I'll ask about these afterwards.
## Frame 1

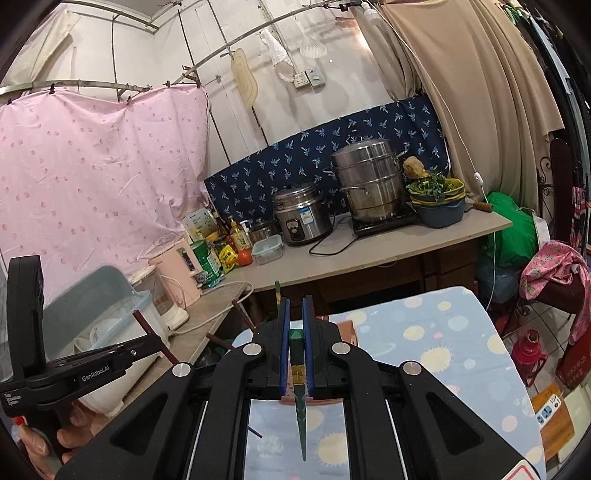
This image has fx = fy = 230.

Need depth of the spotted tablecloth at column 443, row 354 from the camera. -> ~33.8 centimeters.
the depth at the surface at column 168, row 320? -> ~69.0 centimeters.
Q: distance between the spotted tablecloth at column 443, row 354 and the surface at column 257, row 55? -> ~169.6 centimeters.
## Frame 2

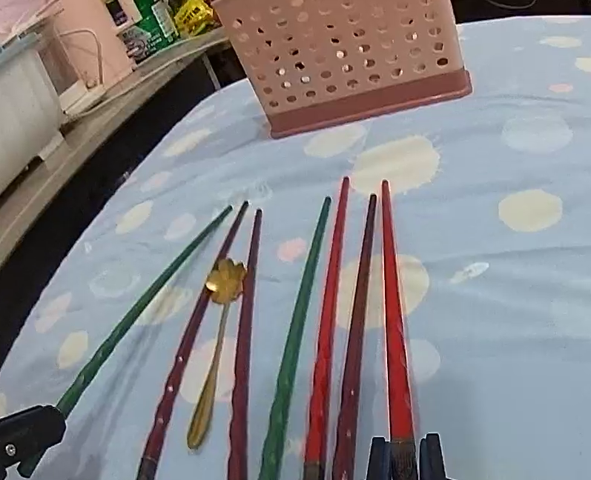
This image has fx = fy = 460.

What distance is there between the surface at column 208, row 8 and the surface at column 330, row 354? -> ~117.3 centimeters.
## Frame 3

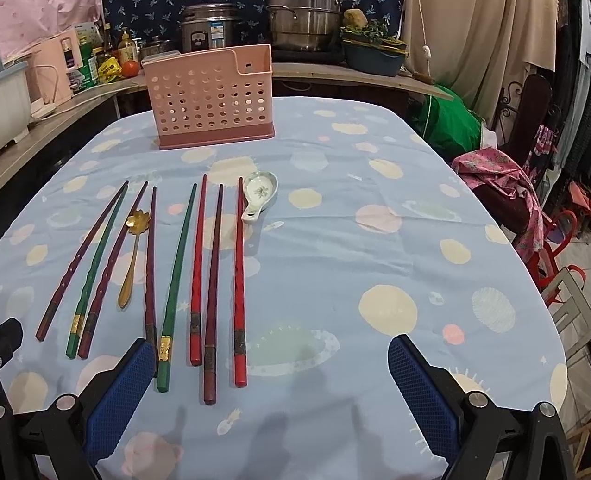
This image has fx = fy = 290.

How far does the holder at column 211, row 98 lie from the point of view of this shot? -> ~36.7 centimeters.
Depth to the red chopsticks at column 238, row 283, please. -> ~21.9 centimeters.
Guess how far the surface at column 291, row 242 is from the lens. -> ~25.8 centimeters.
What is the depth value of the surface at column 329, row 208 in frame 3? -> ~29.6 centimeters.
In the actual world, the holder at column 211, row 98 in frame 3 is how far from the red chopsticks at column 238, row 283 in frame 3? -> ~29.2 centimeters.
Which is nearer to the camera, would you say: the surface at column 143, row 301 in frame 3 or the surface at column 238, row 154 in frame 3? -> The surface at column 143, row 301 in frame 3.
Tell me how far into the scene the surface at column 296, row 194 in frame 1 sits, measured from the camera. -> ~102.5 centimeters.
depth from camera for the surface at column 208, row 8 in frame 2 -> ~111.8 centimeters.
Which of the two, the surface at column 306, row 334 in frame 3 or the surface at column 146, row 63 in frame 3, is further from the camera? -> The surface at column 146, row 63 in frame 3.
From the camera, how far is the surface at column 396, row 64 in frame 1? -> ~85.5 centimeters.
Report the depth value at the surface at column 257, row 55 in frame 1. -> ~106.3 centimeters.
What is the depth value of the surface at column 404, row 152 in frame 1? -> ~103.3 centimeters.
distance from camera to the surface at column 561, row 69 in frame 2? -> ~34.7 centimeters.
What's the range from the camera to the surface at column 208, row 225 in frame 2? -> ~35.4 centimeters.
